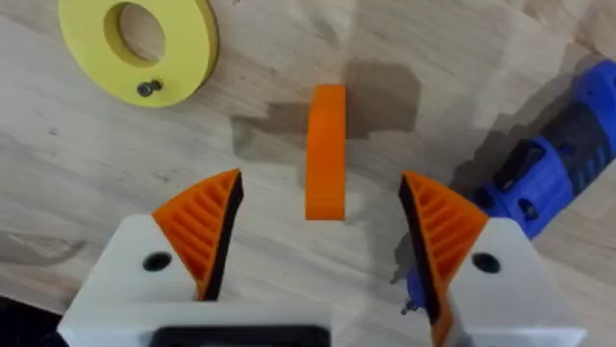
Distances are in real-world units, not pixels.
If I drew a straight line from point (528, 236) to point (15, 127), how long would it be?
about 14.7 in

Is the camera closer to point (239, 15) than to point (58, 253)?
yes

How far does the camera sit from point (15, 127)?
about 10.4 in

I'm trying to figure out how much farther back point (240, 224) is than point (528, 236). Any idea?
about 2.6 in

What's the distance to point (421, 300) from the camera position?
about 10.5 in

Give the 3D distance separating point (58, 253) and point (240, 224).
about 7.4 in

Taking depth into account, what's the distance between point (361, 165) and point (421, 300)?
about 4.4 in

